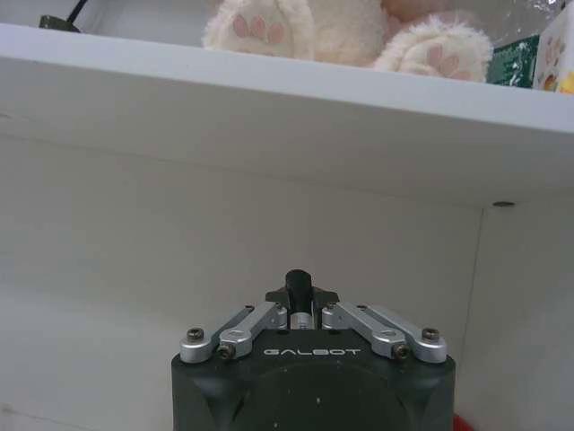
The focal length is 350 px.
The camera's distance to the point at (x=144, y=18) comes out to 0.376 m.
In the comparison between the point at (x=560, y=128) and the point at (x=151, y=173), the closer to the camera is the point at (x=560, y=128).
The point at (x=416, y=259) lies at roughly 0.332 m from the camera.
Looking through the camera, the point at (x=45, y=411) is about 0.368 m away.
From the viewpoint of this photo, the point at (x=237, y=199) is 0.352 m away.
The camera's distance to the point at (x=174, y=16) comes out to 0.372 m.
